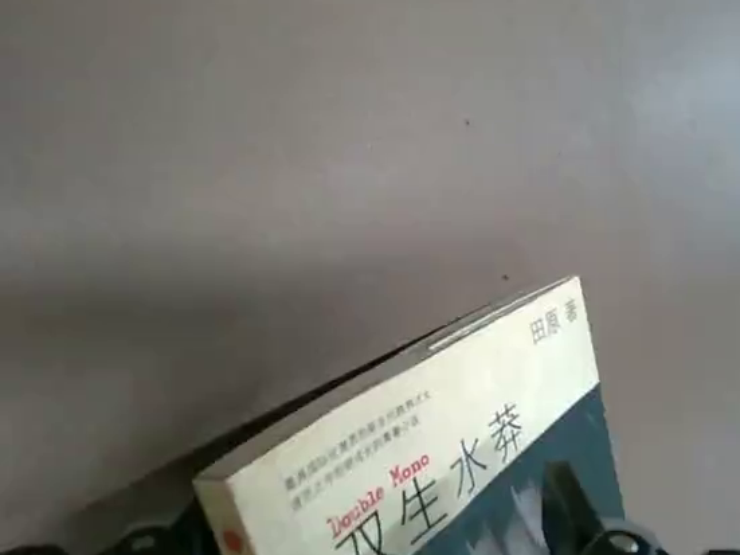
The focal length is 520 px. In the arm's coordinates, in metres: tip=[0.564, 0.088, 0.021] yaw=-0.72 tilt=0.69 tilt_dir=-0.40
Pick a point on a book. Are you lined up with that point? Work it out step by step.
Book: at (443, 471)
Going straight down, the gripper lands at: (404, 470)
Error right in the image ~ 0.011 m
Error up in the image ~ -0.001 m
Image right, in the arm's axes = (cos(yaw), sin(yaw)) = (cos(-0.72), sin(-0.72)) = (0.752, -0.659)
Image up, in the arm's axes = (-sin(yaw), cos(yaw)) = (0.659, 0.752)
Move = error right * image right + error up * image up = 0.011 * (0.752, -0.659) + (-0.001) * (0.659, 0.752) = (0.008, -0.008) m
Goal = tip + move = (0.564, 0.088) + (0.008, -0.008) = (0.572, 0.080) m
Length of the move = sqrt(0.008**2 + (-0.008)**2) = 0.011 m
Lined up (within 0.02 m)? 0.011 < 0.02, so yes
